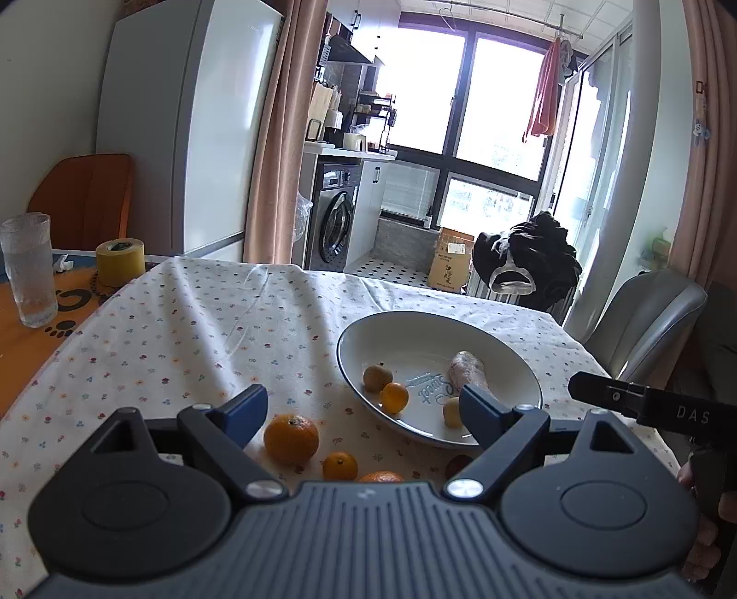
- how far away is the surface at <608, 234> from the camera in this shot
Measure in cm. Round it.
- 107 cm
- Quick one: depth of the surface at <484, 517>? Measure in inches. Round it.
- 2 in
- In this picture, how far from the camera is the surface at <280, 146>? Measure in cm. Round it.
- 112 cm
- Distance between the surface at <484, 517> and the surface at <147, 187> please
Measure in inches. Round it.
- 44 in
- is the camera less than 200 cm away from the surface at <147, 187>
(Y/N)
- Y
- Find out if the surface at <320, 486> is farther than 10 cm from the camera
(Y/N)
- N
